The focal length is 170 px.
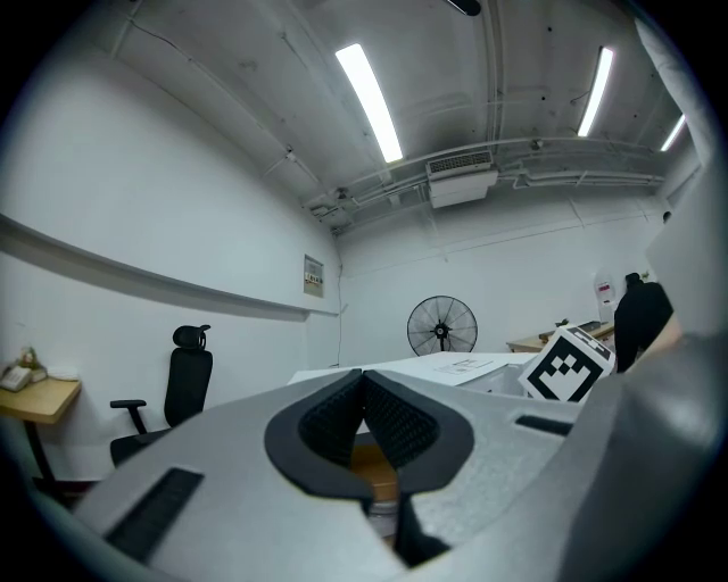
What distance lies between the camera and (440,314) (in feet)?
6.329

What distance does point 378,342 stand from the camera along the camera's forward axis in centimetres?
264.2

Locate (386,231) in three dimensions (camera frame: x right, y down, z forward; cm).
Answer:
(44.3, -101.6, 299.0)

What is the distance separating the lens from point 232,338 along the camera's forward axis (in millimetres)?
1318

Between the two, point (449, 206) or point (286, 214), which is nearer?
point (286, 214)

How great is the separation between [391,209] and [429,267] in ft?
4.253

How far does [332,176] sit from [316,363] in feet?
9.101

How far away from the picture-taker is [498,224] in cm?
222.2

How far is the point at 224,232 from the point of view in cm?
126.4

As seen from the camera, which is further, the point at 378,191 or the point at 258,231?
the point at 378,191

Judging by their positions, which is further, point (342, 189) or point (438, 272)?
point (438, 272)

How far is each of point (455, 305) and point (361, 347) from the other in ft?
5.321

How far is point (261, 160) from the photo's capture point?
5.392 feet

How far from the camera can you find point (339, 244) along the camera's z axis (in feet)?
10.972

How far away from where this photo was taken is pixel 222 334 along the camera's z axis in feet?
4.045

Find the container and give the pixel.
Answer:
(371,462)

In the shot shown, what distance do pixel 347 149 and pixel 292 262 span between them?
1.670 metres

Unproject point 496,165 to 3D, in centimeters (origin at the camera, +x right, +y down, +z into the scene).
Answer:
(200.6, -181.9, 181.9)
